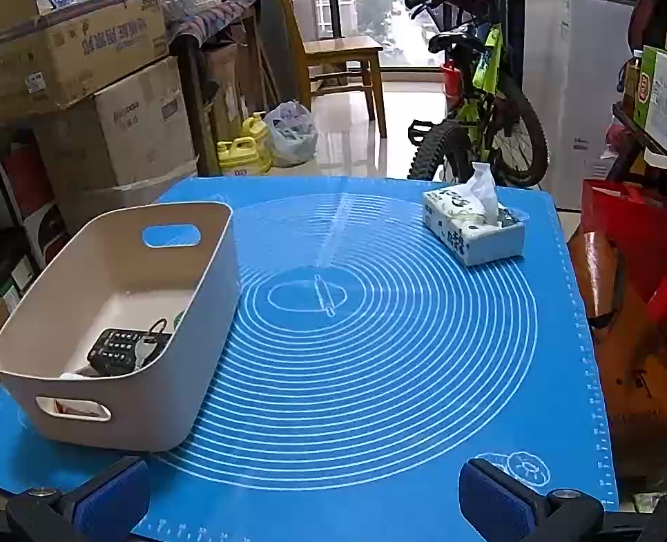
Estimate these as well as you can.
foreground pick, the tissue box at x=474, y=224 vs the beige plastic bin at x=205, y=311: The beige plastic bin
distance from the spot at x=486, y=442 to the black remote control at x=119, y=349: 0.399 m
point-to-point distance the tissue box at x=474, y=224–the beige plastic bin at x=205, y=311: 0.363 m
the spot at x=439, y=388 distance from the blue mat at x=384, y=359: 0.069 m
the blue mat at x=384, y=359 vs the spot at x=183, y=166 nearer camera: The blue mat at x=384, y=359
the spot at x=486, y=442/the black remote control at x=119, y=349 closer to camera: The spot at x=486, y=442
